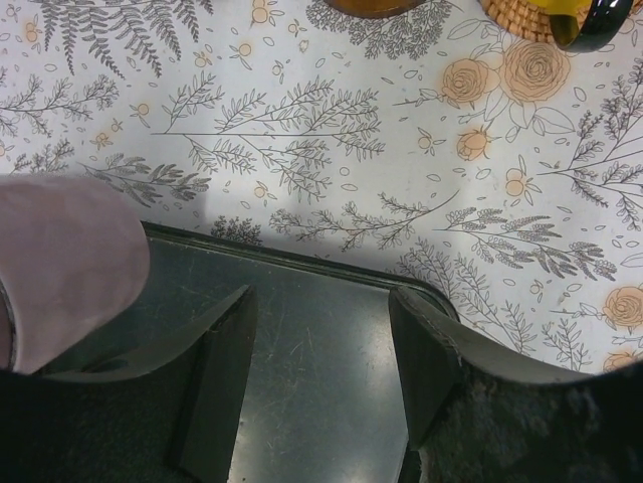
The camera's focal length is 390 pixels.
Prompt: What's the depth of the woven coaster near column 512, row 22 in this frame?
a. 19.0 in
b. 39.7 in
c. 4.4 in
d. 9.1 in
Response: d

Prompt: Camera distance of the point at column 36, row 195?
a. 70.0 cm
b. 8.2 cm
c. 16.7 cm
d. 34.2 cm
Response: c

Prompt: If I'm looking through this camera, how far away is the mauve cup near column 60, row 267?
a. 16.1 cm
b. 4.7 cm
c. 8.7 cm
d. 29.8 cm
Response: a

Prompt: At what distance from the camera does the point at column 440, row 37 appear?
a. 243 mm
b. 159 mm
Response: a

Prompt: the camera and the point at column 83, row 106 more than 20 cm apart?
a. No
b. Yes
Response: b

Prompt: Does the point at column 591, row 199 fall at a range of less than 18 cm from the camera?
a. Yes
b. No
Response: b

